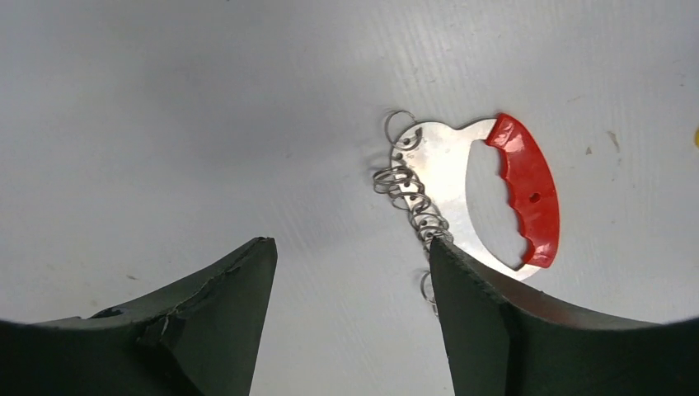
[request] nearer the camera? the spot at (290,213) or the spot at (489,353)
[reply] The spot at (489,353)
[request] At what distance from the camera does the spot at (456,305) appear? (Unit: m)
[reply] 0.111 m
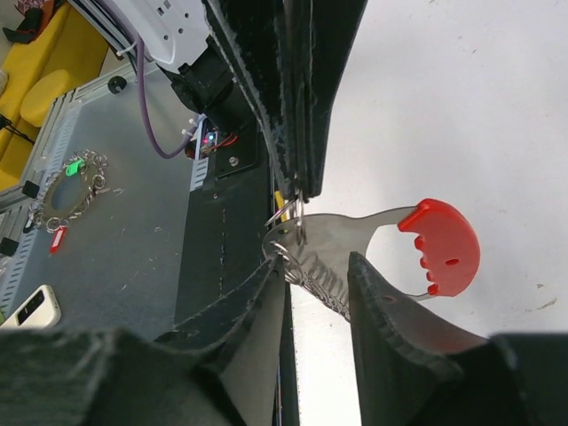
[request] nearer the camera? the spot at (343,81) or the spot at (67,34)
[reply] The spot at (343,81)
[request] At what distance from the camera does the spot at (192,257) appear? (Unit: m)
[reply] 0.509 m
